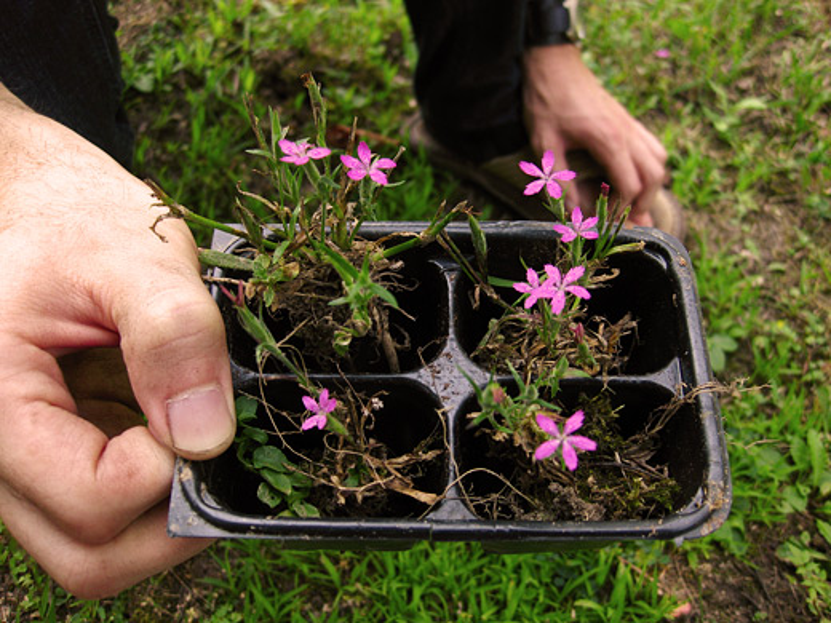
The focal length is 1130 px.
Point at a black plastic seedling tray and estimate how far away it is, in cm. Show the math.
Location: (456, 400)
Edges: (173, 486), (705, 357)
Size in the image = sqrt((705 - 173)^2 + (486 - 357)^2) = 547 px
Real size ≈ 12.8 cm
Depth = focal length * real size / size in the image = 1130 * 12.8 / 547 = 26.4 cm
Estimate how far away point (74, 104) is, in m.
0.356
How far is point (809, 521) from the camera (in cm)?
36.0
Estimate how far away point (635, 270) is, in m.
0.277
